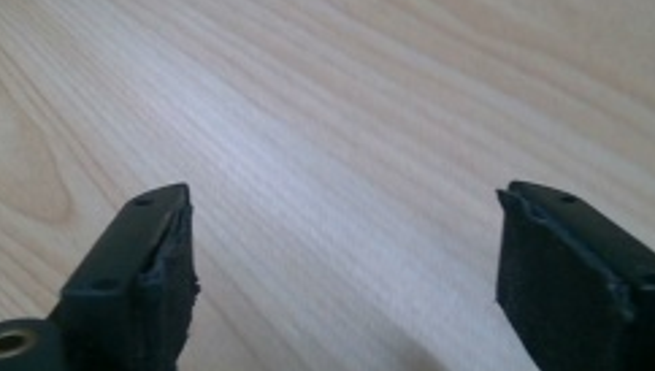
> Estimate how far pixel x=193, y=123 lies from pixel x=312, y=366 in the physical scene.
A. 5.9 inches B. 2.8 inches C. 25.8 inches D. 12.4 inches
B
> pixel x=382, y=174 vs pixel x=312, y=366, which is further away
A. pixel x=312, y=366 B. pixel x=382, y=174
B
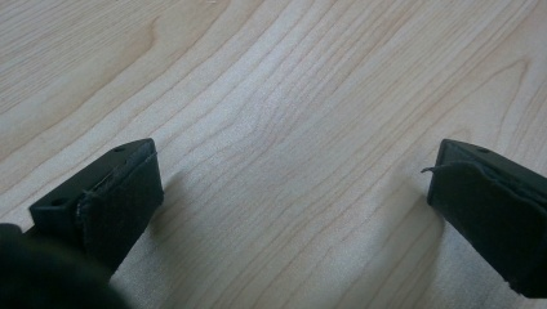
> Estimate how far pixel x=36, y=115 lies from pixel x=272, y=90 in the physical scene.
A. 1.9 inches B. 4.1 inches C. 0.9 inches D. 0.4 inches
B
